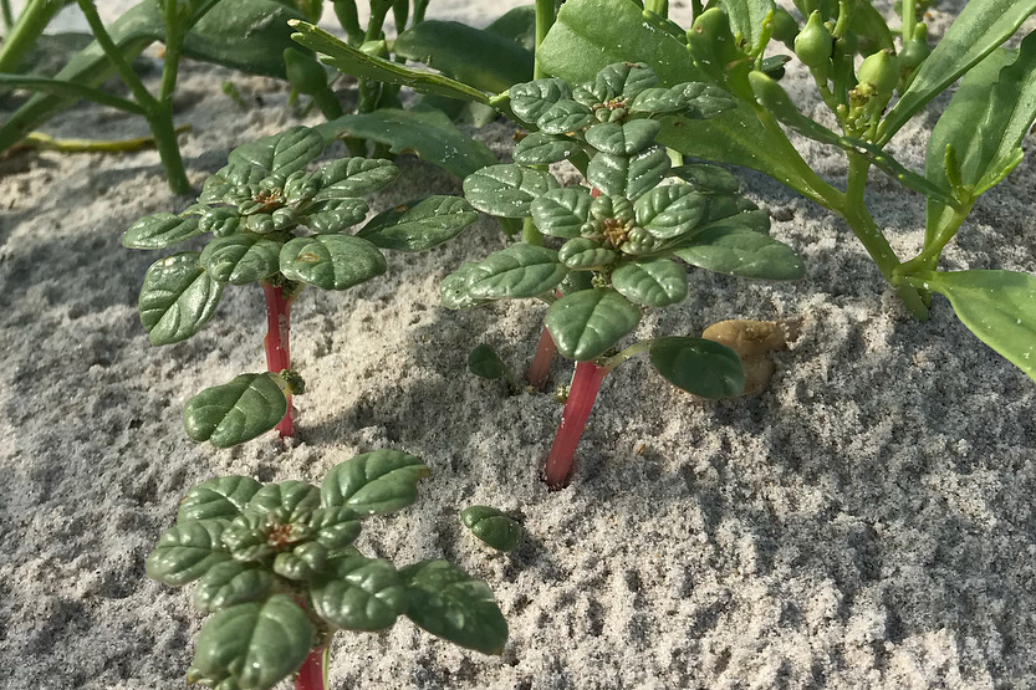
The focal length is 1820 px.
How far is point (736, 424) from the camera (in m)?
0.314
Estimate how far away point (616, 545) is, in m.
0.297
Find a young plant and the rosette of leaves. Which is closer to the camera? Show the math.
Young plant: at (616, 233), depth ≈ 28.0 cm
Rosette of leaves: at (309, 584), depth ≈ 24.6 cm
Comparison: 24.6 < 28.0
Closer to the camera: rosette of leaves
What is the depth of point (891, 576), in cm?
29.1
